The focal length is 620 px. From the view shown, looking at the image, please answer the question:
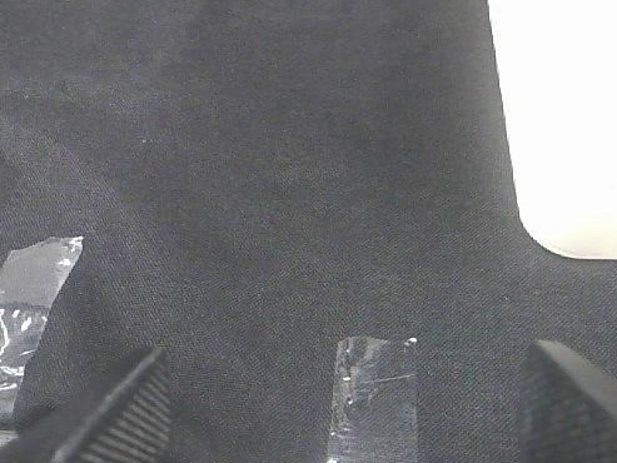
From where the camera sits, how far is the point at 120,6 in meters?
0.517

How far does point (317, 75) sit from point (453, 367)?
0.239 metres

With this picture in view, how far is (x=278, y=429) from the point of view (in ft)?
1.067

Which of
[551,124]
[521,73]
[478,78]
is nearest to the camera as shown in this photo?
[551,124]

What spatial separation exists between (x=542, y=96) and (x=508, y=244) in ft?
0.310

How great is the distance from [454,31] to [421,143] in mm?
115

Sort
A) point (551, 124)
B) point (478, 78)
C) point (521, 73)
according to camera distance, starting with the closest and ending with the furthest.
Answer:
point (551, 124)
point (521, 73)
point (478, 78)

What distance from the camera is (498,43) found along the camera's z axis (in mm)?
447

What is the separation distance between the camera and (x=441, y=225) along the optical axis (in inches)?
15.09

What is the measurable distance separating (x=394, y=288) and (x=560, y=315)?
9.3 cm

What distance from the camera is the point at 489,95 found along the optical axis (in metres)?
0.438

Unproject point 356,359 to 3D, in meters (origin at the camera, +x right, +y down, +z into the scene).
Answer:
(0.026, 0.070, 0.341)

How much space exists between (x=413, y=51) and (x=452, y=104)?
6.0 centimetres

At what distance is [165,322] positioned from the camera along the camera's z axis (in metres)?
0.362

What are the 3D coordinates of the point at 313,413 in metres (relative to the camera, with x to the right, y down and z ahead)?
(0.003, 0.095, 0.328)

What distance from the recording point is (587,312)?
343 millimetres

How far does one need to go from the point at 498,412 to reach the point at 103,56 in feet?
1.242

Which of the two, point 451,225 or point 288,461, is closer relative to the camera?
point 288,461

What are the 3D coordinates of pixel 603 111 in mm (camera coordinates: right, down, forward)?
(127, -51, 264)

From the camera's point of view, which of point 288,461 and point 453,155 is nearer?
point 288,461

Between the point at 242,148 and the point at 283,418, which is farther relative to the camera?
the point at 242,148

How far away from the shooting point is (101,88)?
0.468 m

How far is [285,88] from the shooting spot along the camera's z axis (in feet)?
1.500
